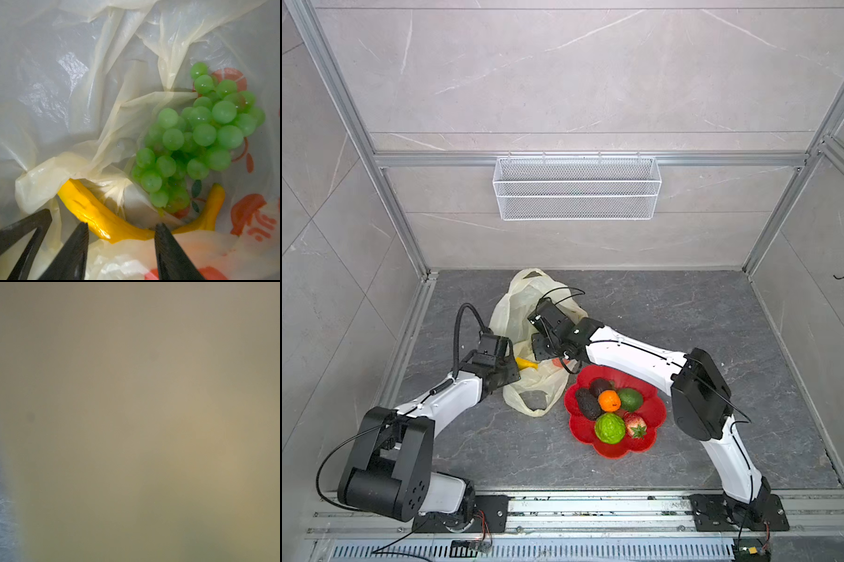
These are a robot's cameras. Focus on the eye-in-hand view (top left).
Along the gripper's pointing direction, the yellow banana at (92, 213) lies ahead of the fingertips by 4.3 centimeters.
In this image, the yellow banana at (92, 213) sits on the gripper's left.
